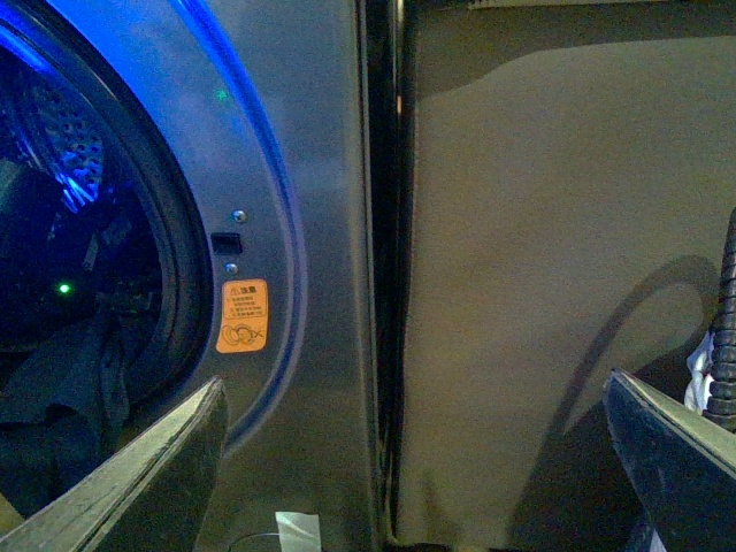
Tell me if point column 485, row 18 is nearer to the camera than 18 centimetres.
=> no
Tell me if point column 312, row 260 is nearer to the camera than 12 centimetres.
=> no
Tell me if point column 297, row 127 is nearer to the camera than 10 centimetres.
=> no
